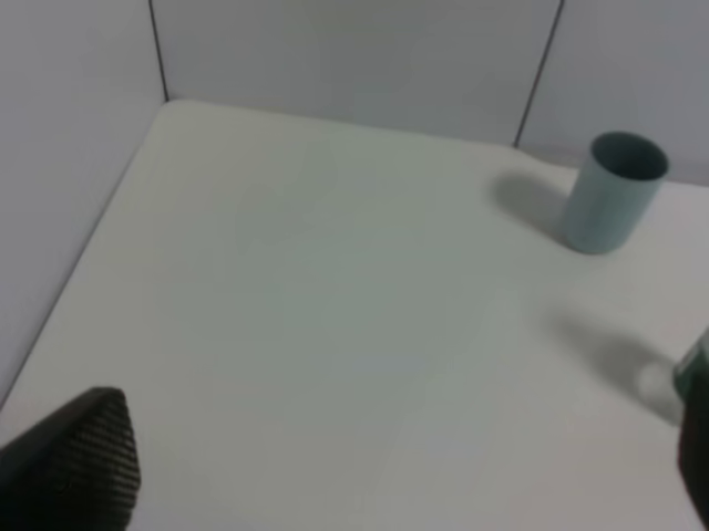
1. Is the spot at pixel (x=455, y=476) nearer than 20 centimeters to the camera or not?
No.
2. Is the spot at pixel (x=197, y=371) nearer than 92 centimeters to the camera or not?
Yes.
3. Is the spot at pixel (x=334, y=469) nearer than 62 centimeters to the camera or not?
Yes.
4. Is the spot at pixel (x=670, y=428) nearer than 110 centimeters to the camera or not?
Yes.
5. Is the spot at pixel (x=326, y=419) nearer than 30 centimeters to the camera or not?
No.
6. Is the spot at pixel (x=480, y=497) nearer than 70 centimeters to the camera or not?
Yes.
